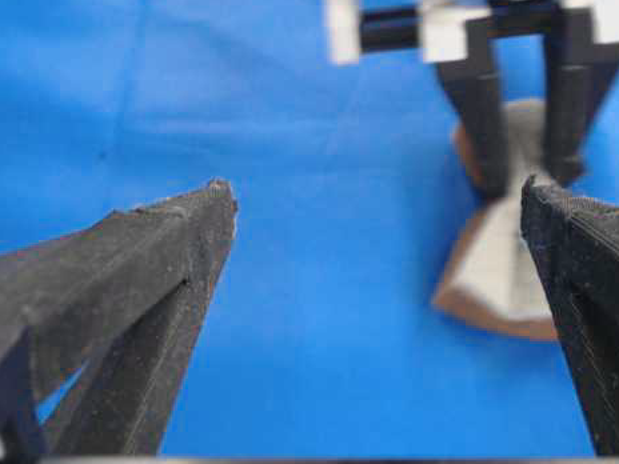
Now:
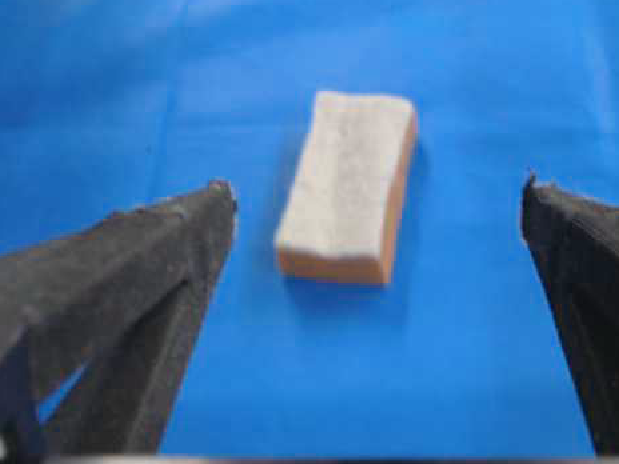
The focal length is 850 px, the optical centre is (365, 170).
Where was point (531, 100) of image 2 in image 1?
hidden
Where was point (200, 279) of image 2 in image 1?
on the gripper
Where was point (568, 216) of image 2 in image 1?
on the gripper
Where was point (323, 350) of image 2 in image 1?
[308, 423]
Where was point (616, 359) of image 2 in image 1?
on the gripper
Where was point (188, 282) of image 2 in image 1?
on the gripper
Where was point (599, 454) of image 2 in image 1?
on the gripper
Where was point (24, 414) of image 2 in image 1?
on the gripper
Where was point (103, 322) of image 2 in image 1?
on the gripper
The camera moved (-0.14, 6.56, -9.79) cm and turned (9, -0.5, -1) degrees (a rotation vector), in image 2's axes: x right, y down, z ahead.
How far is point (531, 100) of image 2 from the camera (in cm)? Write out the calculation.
In image 1: hidden, so can't triangulate
Estimated depth ~ 49.7 cm
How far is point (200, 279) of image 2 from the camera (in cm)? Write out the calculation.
In image 1: it moves with the camera, so can't triangulate
Estimated depth ~ 14.8 cm
